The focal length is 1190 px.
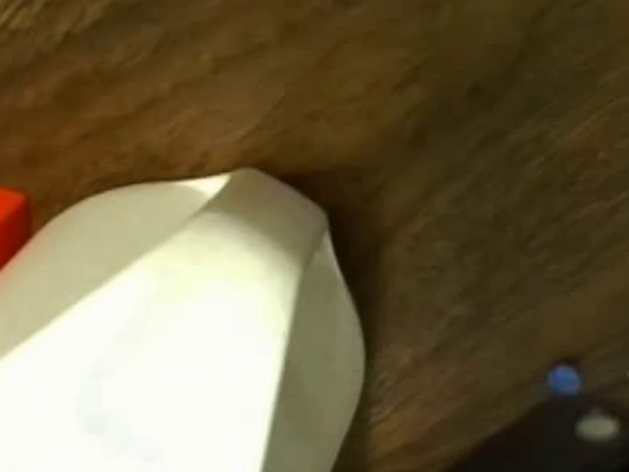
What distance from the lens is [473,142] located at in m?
0.25

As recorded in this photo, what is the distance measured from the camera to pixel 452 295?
0.886 ft

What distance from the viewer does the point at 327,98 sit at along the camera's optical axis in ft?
0.83

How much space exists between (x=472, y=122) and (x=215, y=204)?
0.225 ft

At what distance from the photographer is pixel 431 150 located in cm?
25.4

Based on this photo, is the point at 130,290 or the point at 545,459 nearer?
the point at 545,459

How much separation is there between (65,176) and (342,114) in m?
0.07

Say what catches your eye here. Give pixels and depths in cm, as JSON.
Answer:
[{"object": "white mug", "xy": [124, 334], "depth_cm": 18.7}]

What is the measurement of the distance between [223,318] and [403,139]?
79mm

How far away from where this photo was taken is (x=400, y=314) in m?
0.28

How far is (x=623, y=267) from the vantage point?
0.26m

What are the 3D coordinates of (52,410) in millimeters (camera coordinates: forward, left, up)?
(186, 36, -25)

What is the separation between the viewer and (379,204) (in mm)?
264

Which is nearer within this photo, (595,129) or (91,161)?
(595,129)

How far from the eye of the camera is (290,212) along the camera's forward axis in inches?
8.97

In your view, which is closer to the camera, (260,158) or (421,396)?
(260,158)

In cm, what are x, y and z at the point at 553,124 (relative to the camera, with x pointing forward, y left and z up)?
(24.3, -4.9, 2.3)
